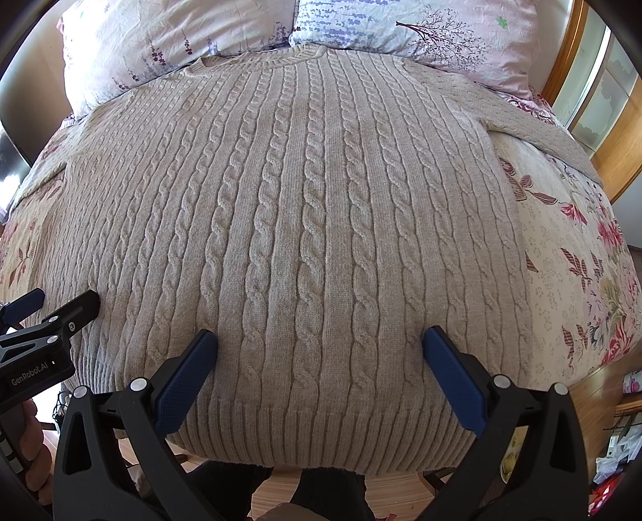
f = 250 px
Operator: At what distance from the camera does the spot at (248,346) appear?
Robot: 10.4 cm.
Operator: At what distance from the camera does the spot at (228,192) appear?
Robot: 14.2 cm.
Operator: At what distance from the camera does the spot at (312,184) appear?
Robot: 14.3 cm.
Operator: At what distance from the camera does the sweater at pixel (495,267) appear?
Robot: 11.8 cm.
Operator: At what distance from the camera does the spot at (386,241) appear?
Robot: 12.6 cm.
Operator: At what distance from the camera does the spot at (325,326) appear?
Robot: 10.7 cm.
